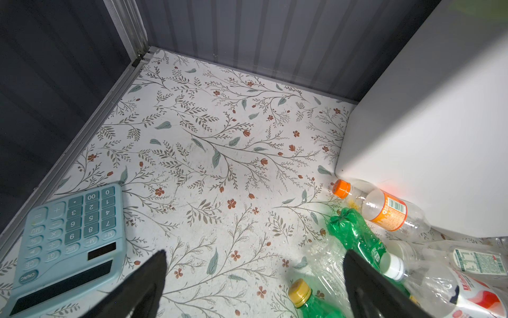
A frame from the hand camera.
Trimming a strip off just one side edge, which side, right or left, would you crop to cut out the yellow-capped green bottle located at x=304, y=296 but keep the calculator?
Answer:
right
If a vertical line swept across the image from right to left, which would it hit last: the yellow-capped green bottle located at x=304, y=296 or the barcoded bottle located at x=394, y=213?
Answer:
the yellow-capped green bottle
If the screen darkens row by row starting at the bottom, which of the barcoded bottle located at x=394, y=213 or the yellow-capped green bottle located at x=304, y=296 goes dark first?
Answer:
the yellow-capped green bottle
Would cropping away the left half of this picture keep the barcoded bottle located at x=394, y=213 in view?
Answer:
yes
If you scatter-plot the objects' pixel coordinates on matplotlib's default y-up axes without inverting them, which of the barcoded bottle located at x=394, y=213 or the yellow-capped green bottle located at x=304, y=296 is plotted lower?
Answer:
the barcoded bottle
